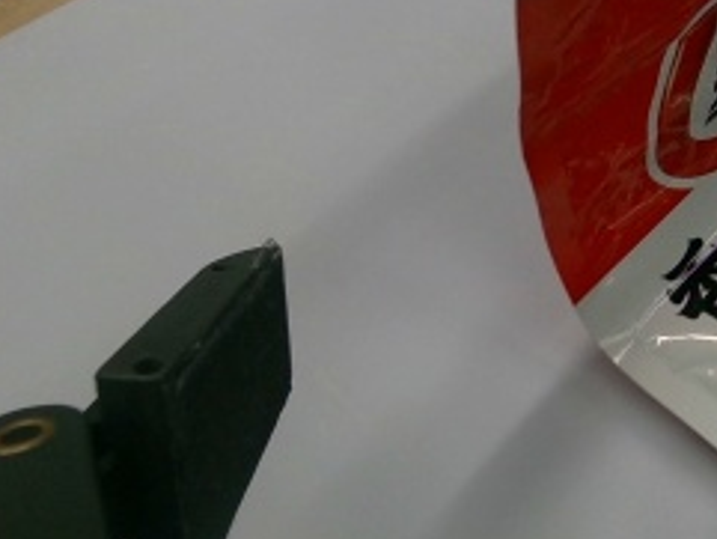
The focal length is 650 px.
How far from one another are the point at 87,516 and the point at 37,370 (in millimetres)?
184

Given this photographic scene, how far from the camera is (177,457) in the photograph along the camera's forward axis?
6.9 centimetres

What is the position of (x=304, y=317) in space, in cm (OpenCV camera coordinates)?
(-1.6, 1.5, 21.3)

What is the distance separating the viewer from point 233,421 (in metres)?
0.082

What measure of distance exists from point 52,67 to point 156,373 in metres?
0.301

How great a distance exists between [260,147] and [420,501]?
153 millimetres

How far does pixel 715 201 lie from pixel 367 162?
12.4 cm

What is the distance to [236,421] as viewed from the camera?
0.271 ft

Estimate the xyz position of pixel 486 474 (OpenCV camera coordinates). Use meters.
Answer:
(0.035, 0.055, 0.172)

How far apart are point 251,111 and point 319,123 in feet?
0.105

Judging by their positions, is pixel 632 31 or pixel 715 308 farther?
pixel 715 308

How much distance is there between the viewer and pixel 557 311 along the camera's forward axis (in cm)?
19.5

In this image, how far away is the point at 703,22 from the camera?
142 mm

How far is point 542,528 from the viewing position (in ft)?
0.529

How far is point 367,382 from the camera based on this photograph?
0.195 m

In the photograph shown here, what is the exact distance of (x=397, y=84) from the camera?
27.0 cm

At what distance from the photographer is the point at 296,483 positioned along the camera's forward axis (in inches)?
7.16

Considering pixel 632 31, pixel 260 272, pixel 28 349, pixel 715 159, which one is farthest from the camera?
pixel 28 349

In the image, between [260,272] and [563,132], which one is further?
[563,132]

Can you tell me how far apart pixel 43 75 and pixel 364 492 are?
0.254m

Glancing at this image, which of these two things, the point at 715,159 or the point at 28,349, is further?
the point at 28,349

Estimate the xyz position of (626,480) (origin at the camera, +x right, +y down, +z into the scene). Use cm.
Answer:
(7.0, 5.6, 16.3)

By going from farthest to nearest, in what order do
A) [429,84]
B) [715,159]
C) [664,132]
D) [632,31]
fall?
[429,84] > [715,159] > [664,132] > [632,31]
